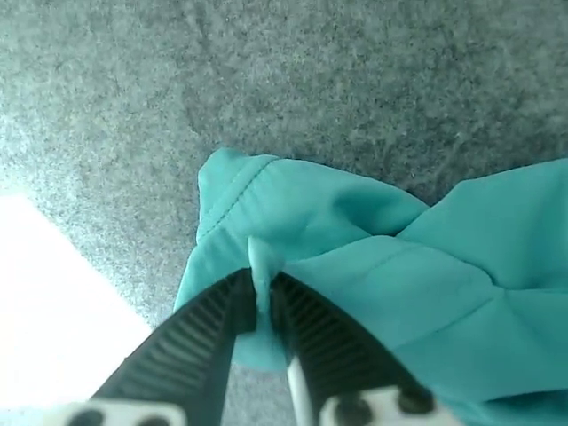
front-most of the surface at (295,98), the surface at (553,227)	the surface at (553,227)
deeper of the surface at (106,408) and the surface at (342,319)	the surface at (342,319)
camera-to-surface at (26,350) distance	23.9 cm
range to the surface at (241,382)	22.3 cm
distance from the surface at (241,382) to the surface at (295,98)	15.7 cm
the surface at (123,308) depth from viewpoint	22.9 cm
